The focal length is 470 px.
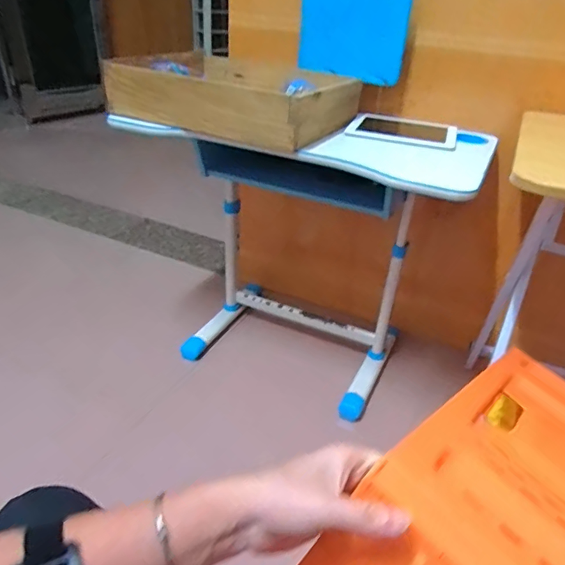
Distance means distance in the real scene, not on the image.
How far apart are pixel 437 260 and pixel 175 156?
1112 millimetres

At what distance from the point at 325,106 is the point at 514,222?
0.590 m

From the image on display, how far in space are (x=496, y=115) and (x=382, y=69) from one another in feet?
0.986

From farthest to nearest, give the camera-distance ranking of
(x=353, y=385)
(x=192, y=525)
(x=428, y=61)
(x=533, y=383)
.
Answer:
1. (x=353, y=385)
2. (x=428, y=61)
3. (x=533, y=383)
4. (x=192, y=525)

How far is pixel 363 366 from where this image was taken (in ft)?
4.362

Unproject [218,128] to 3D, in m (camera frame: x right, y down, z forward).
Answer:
(-0.127, -0.307, 0.953)

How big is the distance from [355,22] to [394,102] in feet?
0.713

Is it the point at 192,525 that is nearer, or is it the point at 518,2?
the point at 192,525

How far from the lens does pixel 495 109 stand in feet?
3.734

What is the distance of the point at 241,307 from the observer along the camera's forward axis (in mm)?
1551

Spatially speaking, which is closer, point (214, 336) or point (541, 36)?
point (541, 36)

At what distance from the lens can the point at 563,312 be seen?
1.367 meters

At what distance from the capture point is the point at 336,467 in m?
0.307

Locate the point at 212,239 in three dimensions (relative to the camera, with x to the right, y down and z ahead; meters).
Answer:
(-0.315, -0.190, 2.129)

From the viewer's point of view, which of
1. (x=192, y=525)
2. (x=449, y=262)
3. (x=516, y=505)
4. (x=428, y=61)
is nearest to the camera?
(x=192, y=525)

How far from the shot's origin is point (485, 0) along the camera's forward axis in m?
1.013

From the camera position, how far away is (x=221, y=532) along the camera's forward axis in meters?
0.286

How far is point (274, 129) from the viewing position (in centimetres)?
90.7

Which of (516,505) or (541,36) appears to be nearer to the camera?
(516,505)

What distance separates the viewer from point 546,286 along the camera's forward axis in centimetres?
136.6

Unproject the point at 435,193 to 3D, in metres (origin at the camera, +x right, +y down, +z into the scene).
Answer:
(0.272, -0.159, 0.836)

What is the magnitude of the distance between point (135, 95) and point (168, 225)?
1156 millimetres

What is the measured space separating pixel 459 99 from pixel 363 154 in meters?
0.335
